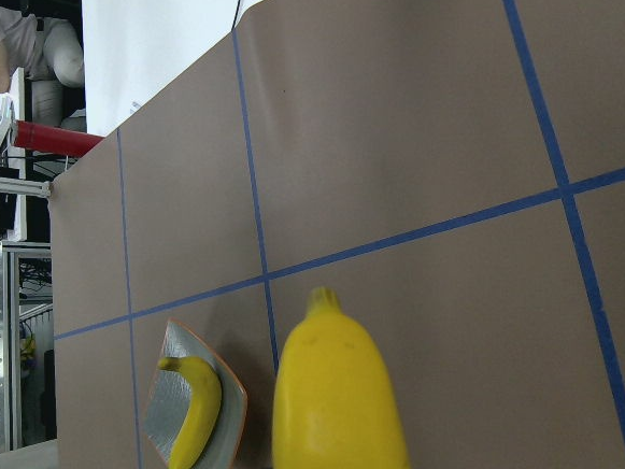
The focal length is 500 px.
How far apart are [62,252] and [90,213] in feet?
0.59

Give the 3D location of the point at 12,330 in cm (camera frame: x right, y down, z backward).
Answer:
(-107.6, 34.6, -176.0)

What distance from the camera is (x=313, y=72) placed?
0.66 metres

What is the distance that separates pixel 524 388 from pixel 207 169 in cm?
57.0

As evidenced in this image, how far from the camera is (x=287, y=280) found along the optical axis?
673 millimetres

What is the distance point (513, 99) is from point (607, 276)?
0.597 ft

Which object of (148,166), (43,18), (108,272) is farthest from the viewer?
(43,18)

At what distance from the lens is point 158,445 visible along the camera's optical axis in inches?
29.82

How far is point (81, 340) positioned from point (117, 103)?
2.009 ft

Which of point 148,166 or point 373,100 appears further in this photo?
point 148,166

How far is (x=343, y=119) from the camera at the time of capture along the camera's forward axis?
618 mm

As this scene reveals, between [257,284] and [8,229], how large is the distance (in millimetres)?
1573

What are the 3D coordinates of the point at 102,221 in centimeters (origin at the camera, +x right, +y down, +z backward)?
(-46.0, -3.0, -107.9)

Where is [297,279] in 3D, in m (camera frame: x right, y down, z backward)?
(-0.020, 0.059, -0.662)

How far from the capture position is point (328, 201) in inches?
24.76

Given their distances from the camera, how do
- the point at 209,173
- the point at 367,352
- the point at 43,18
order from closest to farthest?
the point at 367,352
the point at 209,173
the point at 43,18

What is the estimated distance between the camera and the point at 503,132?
48.0 centimetres

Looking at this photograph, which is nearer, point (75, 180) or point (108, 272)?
point (108, 272)

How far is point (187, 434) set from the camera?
0.66m

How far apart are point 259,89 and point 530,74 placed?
1.293 ft

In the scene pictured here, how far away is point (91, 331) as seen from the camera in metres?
1.08

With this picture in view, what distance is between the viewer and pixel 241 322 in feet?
2.42

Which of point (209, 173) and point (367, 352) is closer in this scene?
point (367, 352)
